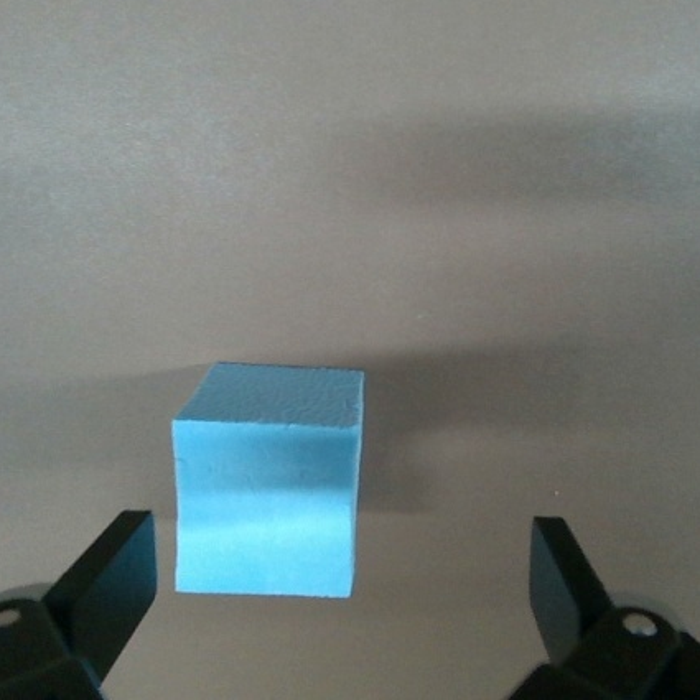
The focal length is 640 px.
Any idea how wide the blue block is? A rough figure will do. 6 centimetres
The blue block — real length? A rough figure will do. 8 centimetres
What is the distance between the camera and the blue block? A rough figure will do. 20 centimetres
